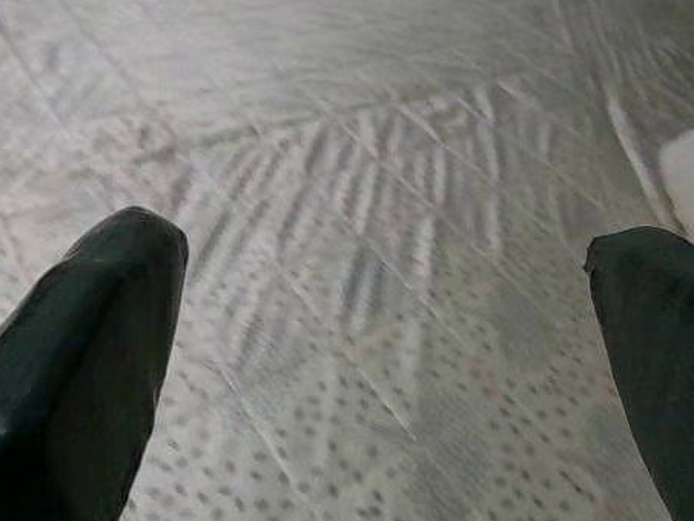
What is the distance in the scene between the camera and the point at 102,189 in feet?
1.974

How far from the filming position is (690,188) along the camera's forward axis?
68.9 cm

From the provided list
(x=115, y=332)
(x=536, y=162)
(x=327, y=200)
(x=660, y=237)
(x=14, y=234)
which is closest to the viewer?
(x=115, y=332)

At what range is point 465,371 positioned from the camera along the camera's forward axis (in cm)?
52.6

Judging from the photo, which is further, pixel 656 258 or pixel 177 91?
pixel 177 91

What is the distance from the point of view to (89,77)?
724mm

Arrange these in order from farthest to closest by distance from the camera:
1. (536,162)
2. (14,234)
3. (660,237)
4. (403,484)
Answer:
(536,162)
(14,234)
(403,484)
(660,237)

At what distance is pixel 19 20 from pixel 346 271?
569mm

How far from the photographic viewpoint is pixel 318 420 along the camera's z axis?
1.554 feet

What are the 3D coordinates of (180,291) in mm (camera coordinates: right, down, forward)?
(-27, 5, 102)

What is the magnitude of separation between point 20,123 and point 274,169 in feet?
0.897

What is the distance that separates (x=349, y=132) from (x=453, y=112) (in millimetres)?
154

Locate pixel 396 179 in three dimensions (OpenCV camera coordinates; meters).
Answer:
(0.054, -0.089, 0.681)

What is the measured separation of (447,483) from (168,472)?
0.194 meters

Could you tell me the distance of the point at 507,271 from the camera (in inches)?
24.23

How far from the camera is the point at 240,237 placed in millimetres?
588

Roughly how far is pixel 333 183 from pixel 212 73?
0.242 m

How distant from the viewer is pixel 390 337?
1.760 ft

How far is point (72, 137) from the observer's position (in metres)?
0.648

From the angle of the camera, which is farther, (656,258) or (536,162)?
(536,162)

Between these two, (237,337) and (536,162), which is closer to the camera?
(237,337)

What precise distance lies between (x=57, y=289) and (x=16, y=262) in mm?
523

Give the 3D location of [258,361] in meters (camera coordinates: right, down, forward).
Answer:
(-0.070, 0.079, 0.499)
